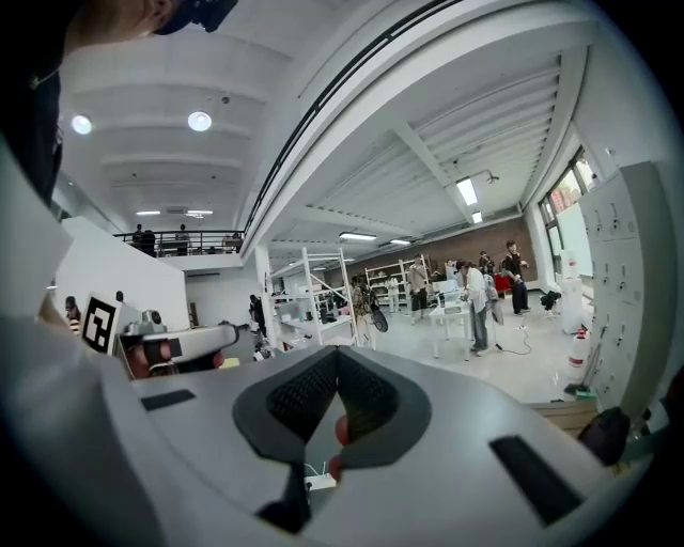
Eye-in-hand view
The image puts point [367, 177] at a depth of 2.17m.
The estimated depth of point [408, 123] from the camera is 1.22m.
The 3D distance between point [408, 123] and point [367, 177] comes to 1.00m.
